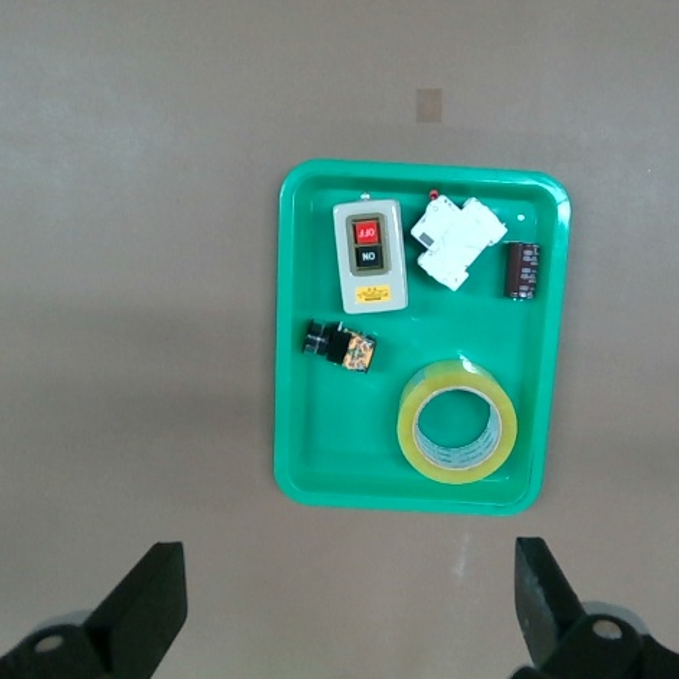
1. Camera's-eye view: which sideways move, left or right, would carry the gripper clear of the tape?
left
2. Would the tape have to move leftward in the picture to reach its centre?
yes
